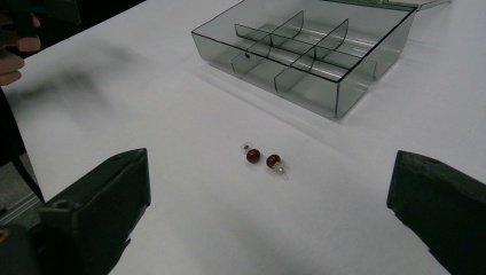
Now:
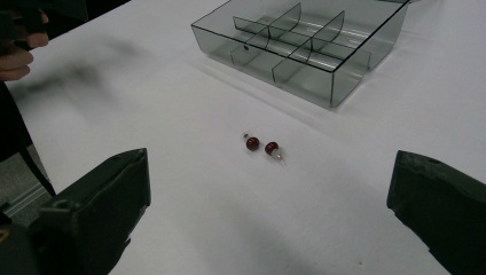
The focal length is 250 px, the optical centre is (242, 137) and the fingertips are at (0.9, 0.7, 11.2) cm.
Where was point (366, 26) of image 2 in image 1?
[370, 35]
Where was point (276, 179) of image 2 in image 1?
[278, 194]
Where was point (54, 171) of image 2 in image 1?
[46, 181]
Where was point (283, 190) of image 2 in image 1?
[285, 206]
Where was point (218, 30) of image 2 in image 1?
[219, 37]
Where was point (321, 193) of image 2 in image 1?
[325, 209]
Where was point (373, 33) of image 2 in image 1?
[379, 42]
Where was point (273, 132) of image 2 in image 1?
[275, 144]
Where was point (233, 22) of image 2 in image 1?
[234, 29]
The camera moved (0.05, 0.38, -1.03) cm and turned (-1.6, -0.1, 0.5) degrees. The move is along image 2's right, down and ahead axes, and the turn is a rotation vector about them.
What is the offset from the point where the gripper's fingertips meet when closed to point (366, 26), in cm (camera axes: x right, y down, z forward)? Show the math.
Match in image 1: (370, 35)
Lens distortion: small
Without the rotation = (370, 35) rotated by (1.6, 0.1, -0.5) degrees = (371, 26)
Parallax in x = 371 - 366 = 5 px, too small to triangulate
Depth by eye ≈ 26.3 cm
Right of the camera = (x - centre x) × depth / focal length = (366 - 242) × 26.3 / 250 = 13.0 cm
Down from the camera = (y - centre y) × depth / focal length = (26 - 137) × 26.3 / 250 = -11.7 cm
Offset = (right, down, depth) - fingertips = (13.0, -11.7, 26.3) - (0.9, 0.7, 11.2) = (12.1, -12.4, 15.1) cm
Between the fingers? no
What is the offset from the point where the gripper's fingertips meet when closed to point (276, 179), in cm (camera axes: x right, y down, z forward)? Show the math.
Match in image 1: (278, 194)
Lens distortion: small
Without the rotation = (278, 194) rotated by (1.6, 0.1, -0.5) degrees = (279, 186)
Parallax in y = 186 - 179 = 7 px, too small to triangulate
Depth by eye ≈ 18.3 cm
Right of the camera = (x - centre x) × depth / focal length = (276 - 242) × 18.3 / 250 = 2.5 cm
Down from the camera = (y - centre y) × depth / focal length = (179 - 137) × 18.3 / 250 = 3.1 cm
Offset = (right, down, depth) - fingertips = (2.5, 3.1, 18.3) - (0.9, 0.7, 11.2) = (1.6, 2.4, 7.1) cm
Between the fingers? no
